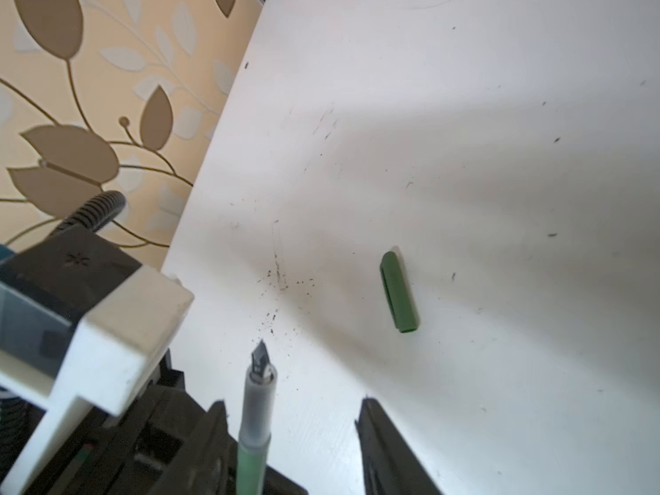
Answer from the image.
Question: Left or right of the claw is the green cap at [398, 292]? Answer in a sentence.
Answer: With the gripper as reference, the green cap at [398, 292] sits to the right.

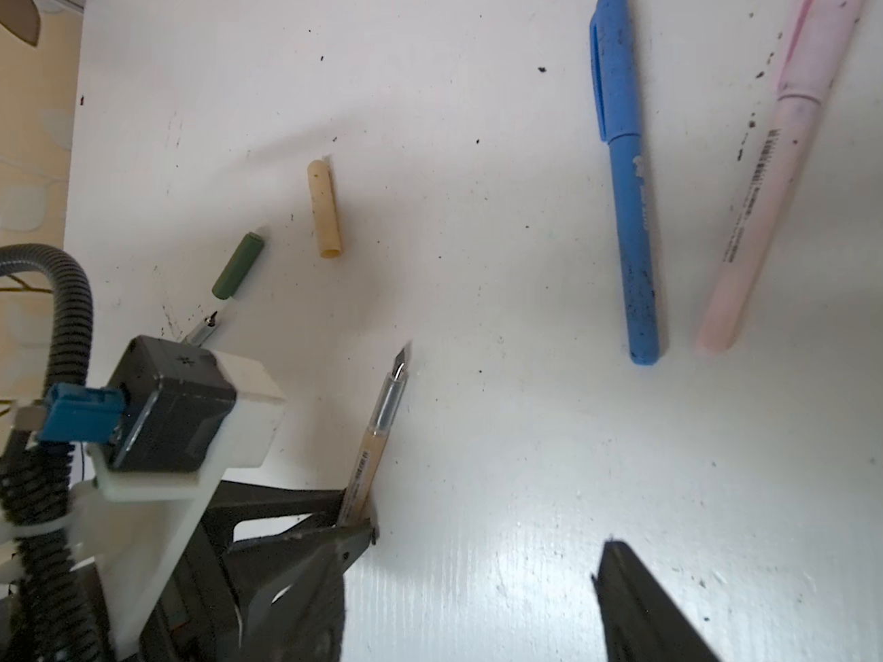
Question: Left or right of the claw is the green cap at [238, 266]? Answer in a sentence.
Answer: With the gripper as reference, the green cap at [238, 266] sits to the left.

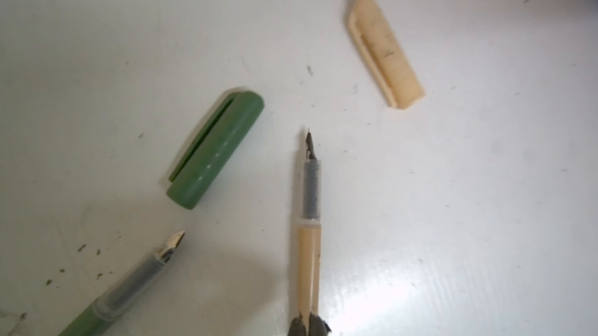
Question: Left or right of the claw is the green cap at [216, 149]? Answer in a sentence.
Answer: With the gripper as reference, the green cap at [216, 149] sits to the left.

